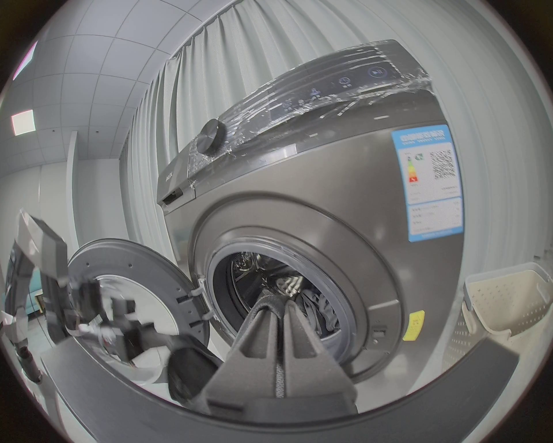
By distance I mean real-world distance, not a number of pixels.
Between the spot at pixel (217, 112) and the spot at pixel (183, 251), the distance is 99.7 cm.
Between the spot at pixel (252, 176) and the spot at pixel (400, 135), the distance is 17.5 cm.
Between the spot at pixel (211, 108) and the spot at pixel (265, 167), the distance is 111.4 cm.
